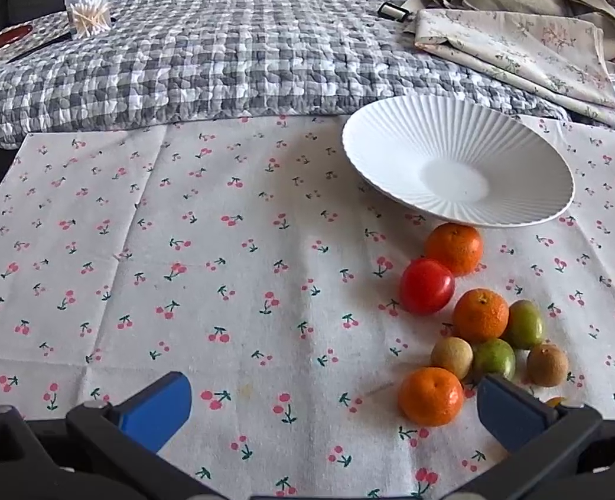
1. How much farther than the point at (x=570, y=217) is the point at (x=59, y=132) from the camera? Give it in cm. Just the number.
9
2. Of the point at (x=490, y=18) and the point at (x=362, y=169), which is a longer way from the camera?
point at (x=490, y=18)
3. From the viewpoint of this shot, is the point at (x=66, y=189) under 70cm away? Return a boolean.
True
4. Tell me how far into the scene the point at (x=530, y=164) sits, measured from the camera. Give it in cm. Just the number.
38
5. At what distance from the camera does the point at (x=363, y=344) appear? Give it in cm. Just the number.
27
